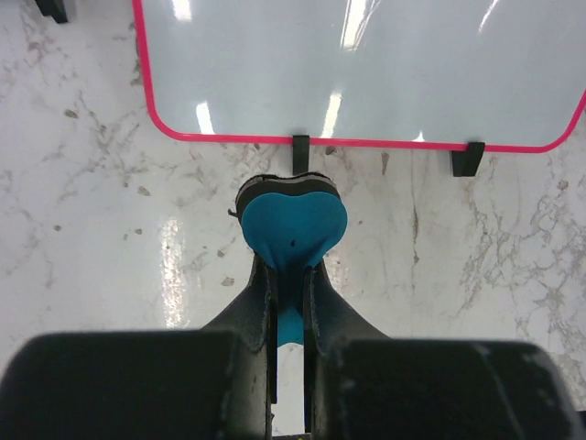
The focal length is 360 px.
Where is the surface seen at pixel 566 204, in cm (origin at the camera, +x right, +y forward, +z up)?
(26.9, 35.6, 1.7)

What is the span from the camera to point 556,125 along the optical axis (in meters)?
0.301

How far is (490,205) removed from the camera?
1.130 ft

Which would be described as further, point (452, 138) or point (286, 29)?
point (452, 138)

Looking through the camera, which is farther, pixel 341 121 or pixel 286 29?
pixel 341 121

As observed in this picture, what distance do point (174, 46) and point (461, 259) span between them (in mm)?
303

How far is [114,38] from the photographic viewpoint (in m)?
0.298

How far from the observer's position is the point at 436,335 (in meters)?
0.338

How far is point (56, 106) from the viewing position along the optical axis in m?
0.293

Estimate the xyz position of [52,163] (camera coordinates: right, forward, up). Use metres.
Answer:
(-0.202, 0.292, 0.048)

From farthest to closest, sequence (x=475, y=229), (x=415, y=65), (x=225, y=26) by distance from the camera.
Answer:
(x=475, y=229) → (x=415, y=65) → (x=225, y=26)

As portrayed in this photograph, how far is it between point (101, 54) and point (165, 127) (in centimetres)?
9.8

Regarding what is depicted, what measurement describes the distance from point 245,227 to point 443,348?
0.091 meters

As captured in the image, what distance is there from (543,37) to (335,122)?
16.5 centimetres

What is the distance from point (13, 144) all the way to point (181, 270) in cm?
17.0

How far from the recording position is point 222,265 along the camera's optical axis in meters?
0.311

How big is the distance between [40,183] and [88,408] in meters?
0.328

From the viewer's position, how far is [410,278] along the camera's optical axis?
1.096ft

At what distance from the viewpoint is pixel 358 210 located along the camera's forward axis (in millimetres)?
327

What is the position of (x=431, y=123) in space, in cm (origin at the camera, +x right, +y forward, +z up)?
(10.8, 28.9, 7.9)

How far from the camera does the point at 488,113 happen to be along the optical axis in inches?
11.40

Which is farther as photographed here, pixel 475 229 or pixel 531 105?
pixel 475 229

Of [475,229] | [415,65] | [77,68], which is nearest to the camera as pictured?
[415,65]
